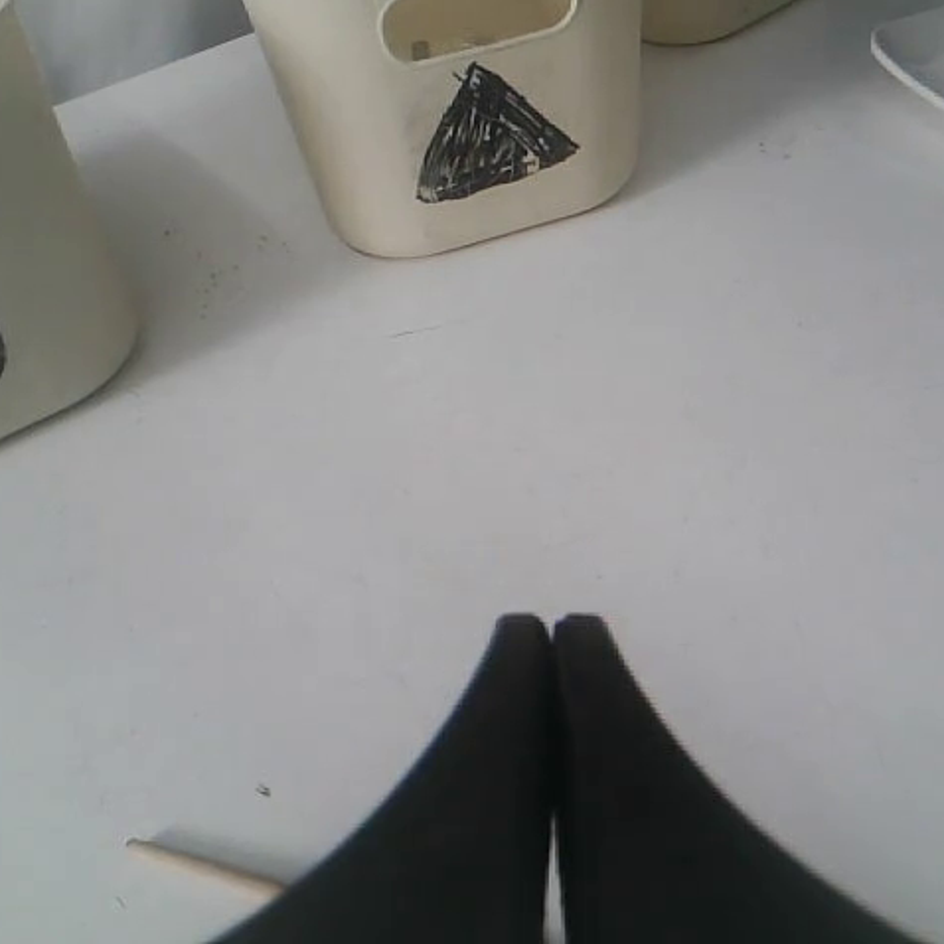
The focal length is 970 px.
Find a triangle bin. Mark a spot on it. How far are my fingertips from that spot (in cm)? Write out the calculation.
Where the fingertips would meet: at (548, 684), depth ≈ 12.0 cm
Triangle bin: at (502, 135), depth ≈ 42.3 cm
Forward = object depth - fingertip depth = 42.3 - 12.0 = 30.3 cm
Right of the fingertips ≈ -1.6 cm
Down from the fingertips ≈ -15.8 cm
Straight-line distance = sqrt(forward^2 + right^2 + down^2) = sqrt(30.3^2 + (-1.6)^2 + (-15.8)^2) = 34.2 cm
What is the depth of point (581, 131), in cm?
43.8
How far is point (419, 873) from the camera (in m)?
0.067
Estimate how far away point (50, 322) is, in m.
0.372
